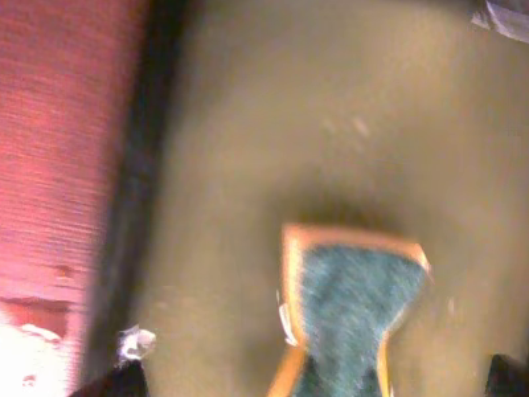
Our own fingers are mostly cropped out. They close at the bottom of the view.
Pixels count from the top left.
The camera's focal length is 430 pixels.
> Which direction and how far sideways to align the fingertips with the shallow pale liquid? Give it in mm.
Close to 21 mm right.
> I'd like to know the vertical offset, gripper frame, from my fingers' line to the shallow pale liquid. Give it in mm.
Offset is 35 mm up.
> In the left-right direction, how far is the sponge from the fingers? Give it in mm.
Should be 14 mm right.
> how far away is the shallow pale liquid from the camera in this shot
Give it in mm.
It's about 180 mm away.
